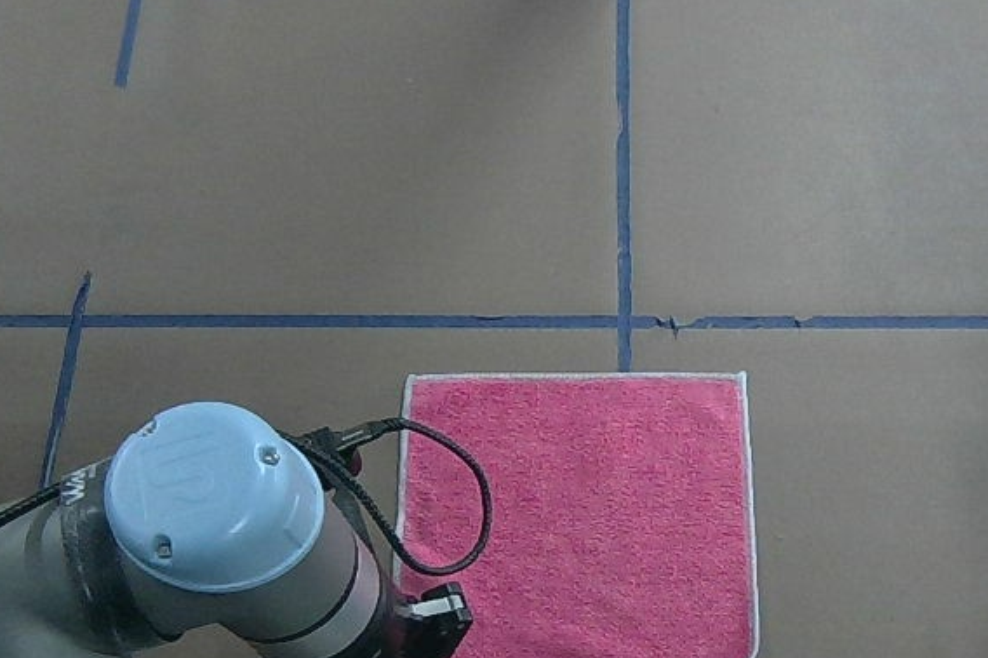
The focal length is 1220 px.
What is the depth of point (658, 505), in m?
0.845
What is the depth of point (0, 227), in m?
0.924
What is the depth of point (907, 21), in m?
0.992
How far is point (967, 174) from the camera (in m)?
0.943
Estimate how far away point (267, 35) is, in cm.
98.5
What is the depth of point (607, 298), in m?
0.903
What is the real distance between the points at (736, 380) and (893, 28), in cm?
34.1
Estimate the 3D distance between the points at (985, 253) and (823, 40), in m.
0.225
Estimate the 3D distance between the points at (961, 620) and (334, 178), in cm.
57.0
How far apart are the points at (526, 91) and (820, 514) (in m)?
0.416
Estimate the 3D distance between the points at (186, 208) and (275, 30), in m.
0.173
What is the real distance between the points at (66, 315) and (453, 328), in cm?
28.3
